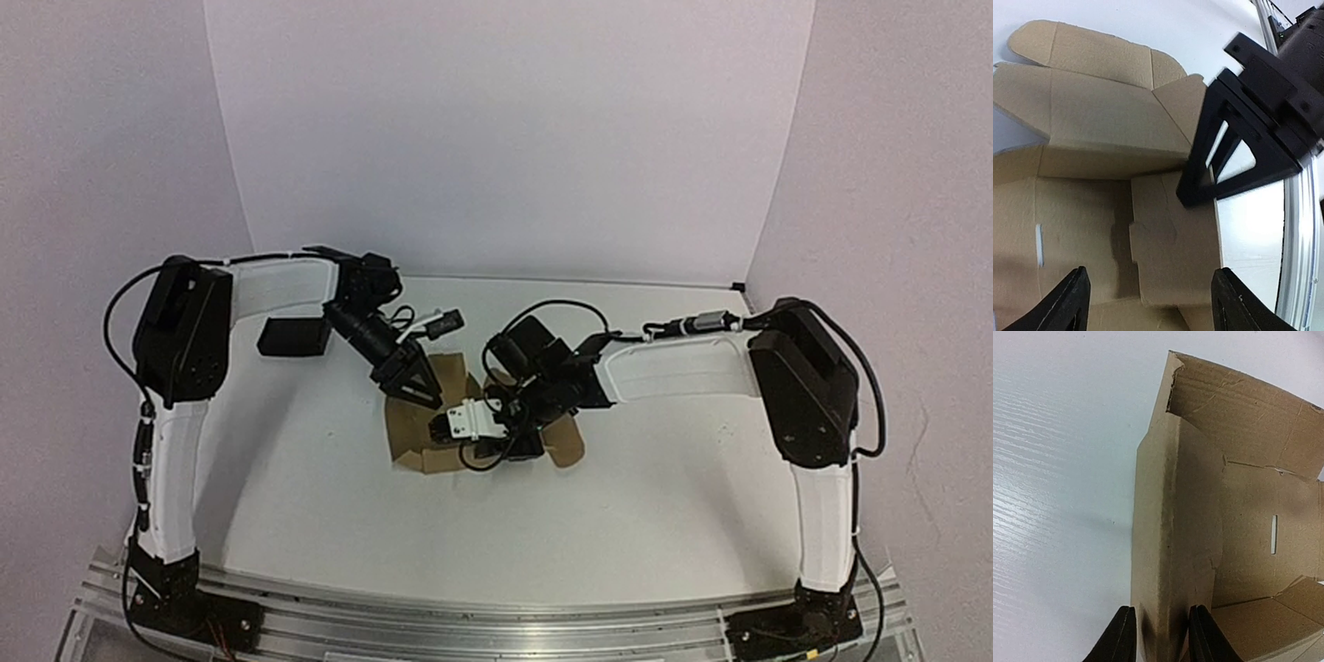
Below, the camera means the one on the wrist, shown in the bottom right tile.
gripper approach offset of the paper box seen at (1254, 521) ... 0.075 meters
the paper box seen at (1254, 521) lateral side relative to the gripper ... right
